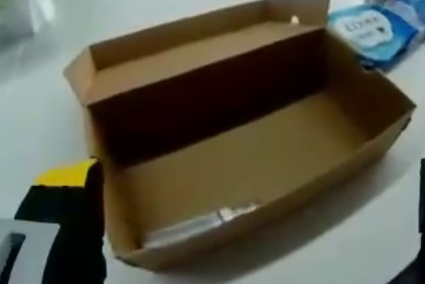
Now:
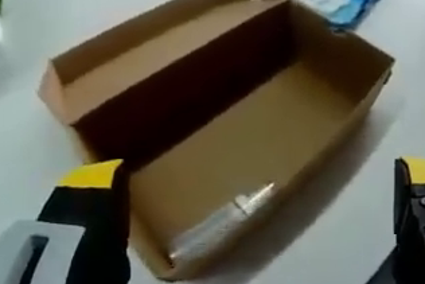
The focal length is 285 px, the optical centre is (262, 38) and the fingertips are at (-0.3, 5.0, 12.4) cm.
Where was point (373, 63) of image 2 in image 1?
[394, 106]
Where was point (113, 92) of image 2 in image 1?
[137, 84]
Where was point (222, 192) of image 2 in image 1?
[214, 199]
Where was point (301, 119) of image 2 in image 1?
[313, 147]
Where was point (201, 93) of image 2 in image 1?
[220, 103]
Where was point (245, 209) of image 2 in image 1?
[226, 220]
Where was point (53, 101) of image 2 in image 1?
[79, 82]
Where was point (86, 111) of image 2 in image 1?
[106, 96]
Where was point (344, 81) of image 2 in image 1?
[363, 119]
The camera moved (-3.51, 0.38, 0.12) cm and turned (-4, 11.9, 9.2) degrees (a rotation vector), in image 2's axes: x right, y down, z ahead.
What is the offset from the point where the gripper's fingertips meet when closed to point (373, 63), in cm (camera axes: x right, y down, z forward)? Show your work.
Match in image 1: (394, 106)
Lens distortion: too large to triangulate
Depth ≈ 29.7 cm
Right of the camera ≈ 12.3 cm
Down from the camera ≈ 2.9 cm
Offset = (right, down, depth) - fingertips = (12.3, 2.9, 29.7) - (-0.3, 5.0, 12.4) = (12.6, -2.1, 17.3) cm
Between the fingers? no
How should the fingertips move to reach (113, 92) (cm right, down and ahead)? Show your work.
Match in image 1: (137, 84)
Lens distortion: too large to triangulate
Depth ≈ 23.6 cm
Right of the camera ≈ -13.9 cm
Down from the camera ≈ 5.0 cm
Offset = (right, down, depth) - fingertips = (-13.9, 5.0, 23.6) - (-0.3, 5.0, 12.4) = (-13.6, 0.0, 11.2) cm
Between the fingers? no
